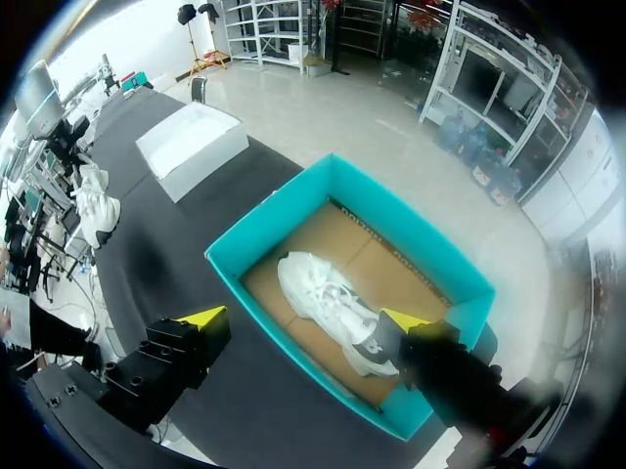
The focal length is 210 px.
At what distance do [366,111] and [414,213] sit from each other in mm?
2284

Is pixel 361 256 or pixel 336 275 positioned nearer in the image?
pixel 336 275

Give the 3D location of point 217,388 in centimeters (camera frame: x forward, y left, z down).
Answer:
(30.7, 18.0, 30.8)

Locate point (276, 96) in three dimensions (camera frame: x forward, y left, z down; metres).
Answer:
(2.208, 0.387, -1.826)

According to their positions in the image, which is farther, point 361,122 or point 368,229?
point 361,122

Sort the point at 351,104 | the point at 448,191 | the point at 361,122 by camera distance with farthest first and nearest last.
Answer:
the point at 351,104
the point at 361,122
the point at 448,191

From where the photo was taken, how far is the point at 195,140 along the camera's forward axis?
48.7 centimetres

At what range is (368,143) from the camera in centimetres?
174.7

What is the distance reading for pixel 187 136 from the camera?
502 mm

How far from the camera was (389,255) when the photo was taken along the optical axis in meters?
0.427

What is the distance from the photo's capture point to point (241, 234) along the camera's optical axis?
319 mm

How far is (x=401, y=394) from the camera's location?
0.863ft

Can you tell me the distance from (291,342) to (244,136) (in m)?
0.564

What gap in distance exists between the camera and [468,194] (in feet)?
4.915

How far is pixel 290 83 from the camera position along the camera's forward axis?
7.864 ft

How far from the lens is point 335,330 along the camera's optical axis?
282mm

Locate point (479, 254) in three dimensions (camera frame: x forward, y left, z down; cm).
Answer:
(124.1, -141.9, 14.3)

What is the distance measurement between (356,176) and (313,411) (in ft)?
1.499

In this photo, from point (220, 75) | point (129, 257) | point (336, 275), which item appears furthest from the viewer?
point (220, 75)

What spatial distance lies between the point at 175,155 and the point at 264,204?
373 millimetres

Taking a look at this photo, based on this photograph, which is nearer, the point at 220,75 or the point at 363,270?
the point at 363,270

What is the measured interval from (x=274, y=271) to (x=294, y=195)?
6.26 inches

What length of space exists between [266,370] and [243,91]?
323.6 centimetres
